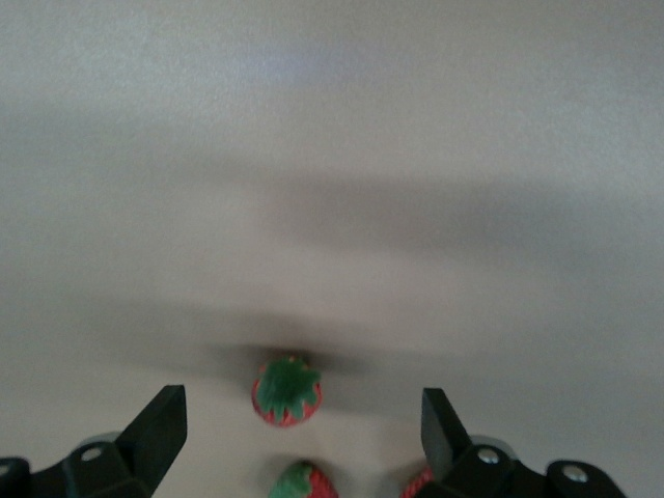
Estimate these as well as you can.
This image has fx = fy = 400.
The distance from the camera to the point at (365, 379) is 7.6 inches.
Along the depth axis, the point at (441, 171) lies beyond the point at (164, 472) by 1.4 inches.
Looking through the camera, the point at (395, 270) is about 7.1 inches away.
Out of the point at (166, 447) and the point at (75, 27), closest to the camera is the point at (166, 447).
